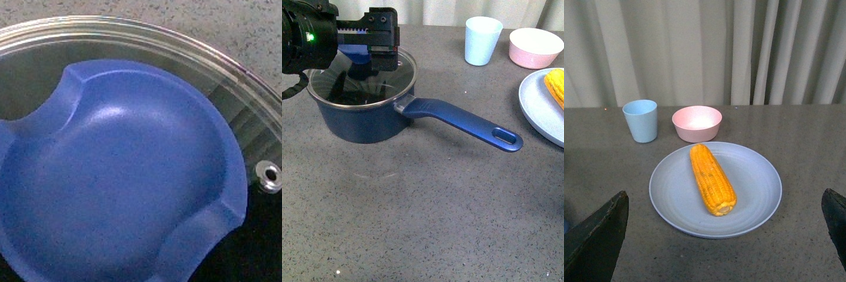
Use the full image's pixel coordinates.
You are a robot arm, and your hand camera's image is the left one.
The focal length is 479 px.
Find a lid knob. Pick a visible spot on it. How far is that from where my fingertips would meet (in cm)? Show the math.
Where the fingertips would meet: at (141, 187), depth: about 10.2 cm
Lid knob: at (111, 182), depth: about 10.7 cm
Ahead = object depth - fingertip depth = 10.7 - 10.2 = 0.5 cm
Right of the fingertips: about -0.6 cm
Down from the fingertips: about 0.0 cm
Straight-line distance = sqrt(ahead^2 + right^2 + down^2) = sqrt(0.5^2 + (-0.6)^2 + 0.0^2) = 0.8 cm
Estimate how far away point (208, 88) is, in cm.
17.7
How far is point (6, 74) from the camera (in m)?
0.17
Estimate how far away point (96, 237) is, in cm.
10.1
